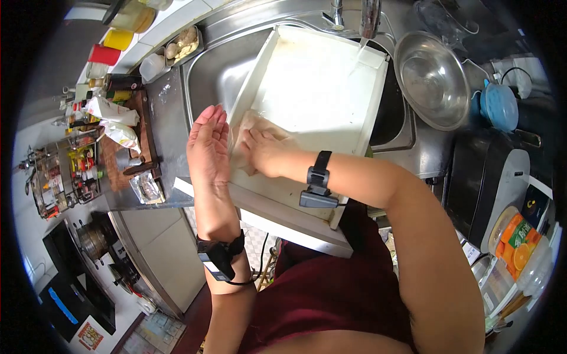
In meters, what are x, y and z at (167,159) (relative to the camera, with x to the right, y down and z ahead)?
(-0.424, -0.075, 0.526)

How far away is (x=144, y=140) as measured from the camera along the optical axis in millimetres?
474

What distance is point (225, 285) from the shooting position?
26.7 centimetres

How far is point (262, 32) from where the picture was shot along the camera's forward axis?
15.44 inches

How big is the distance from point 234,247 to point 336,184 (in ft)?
0.62

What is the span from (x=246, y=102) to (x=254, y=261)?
1495 mm

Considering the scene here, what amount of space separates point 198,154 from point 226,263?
6.35 inches

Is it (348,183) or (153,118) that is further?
(153,118)

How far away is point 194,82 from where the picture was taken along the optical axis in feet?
1.81

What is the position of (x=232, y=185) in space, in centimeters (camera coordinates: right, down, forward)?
(-14.6, 1.1, 44.4)

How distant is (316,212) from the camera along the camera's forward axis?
429 millimetres

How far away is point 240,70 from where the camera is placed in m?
0.58

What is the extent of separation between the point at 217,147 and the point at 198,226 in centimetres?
13.4

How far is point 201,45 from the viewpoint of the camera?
0.37 m

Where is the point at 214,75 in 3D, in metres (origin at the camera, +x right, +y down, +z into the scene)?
(-0.282, -0.398, 0.558)

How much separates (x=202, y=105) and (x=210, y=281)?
617 mm

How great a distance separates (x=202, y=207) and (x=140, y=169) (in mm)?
526

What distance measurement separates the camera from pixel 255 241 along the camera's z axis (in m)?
1.51

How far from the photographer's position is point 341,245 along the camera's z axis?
0.28 m
